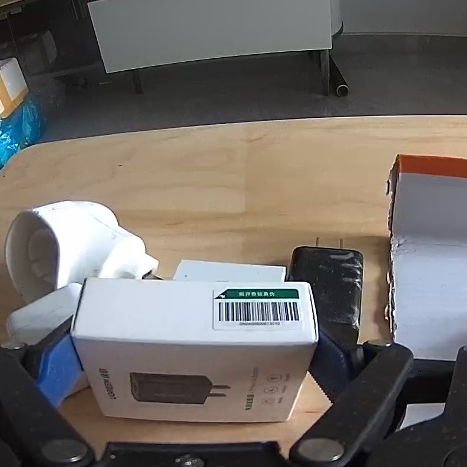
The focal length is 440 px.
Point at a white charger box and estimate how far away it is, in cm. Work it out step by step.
Position in the image: (178, 351)
Endpoints: (75, 348), (313, 353)
Span in pixels = √((313 − 75)² + (353 − 348)²) = 238 px
Actual span ≈ 6.5 cm
Depth = focal length × actual span ÷ span in pixels = 440 × 6.5 ÷ 238 = 12.0 cm
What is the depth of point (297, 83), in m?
1.257
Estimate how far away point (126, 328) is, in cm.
11.4
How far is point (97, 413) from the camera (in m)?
0.173
